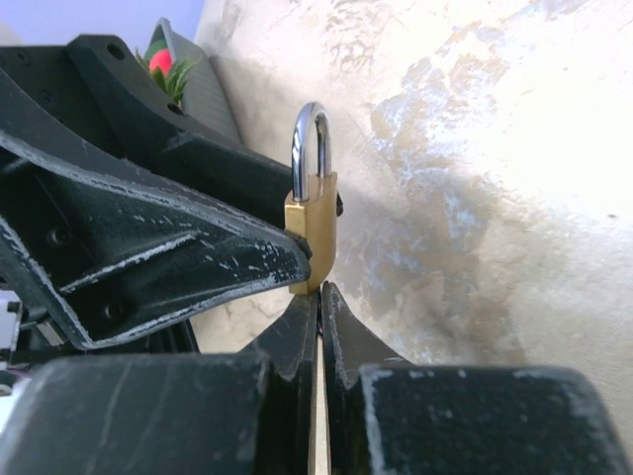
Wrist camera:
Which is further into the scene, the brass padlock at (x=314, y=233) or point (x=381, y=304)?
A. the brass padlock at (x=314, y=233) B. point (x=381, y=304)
B
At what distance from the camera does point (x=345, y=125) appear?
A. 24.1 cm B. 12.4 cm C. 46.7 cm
A
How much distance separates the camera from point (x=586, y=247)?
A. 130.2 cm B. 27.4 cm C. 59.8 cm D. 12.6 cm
D
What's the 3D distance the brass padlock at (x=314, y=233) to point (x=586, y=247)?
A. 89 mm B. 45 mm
A
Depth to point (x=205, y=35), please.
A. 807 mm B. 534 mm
B
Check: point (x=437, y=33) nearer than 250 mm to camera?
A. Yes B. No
A
